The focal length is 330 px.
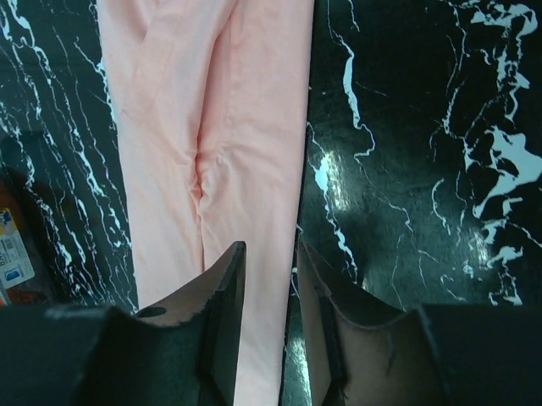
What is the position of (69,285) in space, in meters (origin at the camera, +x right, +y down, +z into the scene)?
(-0.356, 0.137, 0.571)

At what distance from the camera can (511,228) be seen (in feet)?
0.690

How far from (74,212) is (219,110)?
12.80 inches

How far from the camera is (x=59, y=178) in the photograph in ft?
1.544

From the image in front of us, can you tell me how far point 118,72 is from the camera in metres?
0.340

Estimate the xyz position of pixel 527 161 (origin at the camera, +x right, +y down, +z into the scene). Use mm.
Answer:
(150, -27, 195)

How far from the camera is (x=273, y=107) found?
0.264 metres

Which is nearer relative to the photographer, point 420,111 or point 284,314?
point 420,111

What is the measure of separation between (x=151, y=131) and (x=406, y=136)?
24.6 centimetres

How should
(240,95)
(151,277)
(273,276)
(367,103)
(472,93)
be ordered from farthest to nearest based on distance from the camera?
(151,277), (273,276), (240,95), (367,103), (472,93)

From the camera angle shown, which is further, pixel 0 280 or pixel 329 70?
pixel 0 280

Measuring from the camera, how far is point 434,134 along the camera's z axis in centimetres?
21.5

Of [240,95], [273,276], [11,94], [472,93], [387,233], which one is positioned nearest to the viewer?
[472,93]

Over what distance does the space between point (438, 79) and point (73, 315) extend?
22.8cm

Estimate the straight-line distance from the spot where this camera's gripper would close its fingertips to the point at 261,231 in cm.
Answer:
16.2

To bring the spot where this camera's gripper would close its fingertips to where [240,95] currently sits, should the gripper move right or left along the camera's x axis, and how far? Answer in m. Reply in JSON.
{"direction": "left", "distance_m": 0.027}

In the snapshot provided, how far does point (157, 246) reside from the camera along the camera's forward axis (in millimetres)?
399

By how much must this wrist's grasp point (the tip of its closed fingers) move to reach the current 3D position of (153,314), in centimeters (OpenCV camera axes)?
(-2.5, 0.5, -7.5)

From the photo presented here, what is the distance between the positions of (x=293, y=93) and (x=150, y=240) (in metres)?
0.258

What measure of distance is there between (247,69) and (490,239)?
0.216 m

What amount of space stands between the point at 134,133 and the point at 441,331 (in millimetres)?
376

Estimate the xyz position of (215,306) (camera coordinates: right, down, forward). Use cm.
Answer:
(-1.4, 2.4, 8.1)

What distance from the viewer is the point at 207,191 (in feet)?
1.090

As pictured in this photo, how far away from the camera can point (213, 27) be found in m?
0.258

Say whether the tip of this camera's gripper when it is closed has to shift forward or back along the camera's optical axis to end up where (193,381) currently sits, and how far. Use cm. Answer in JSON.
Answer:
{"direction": "back", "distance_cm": 8.8}

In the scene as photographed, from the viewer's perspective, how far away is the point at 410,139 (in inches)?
8.80

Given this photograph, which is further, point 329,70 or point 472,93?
point 329,70
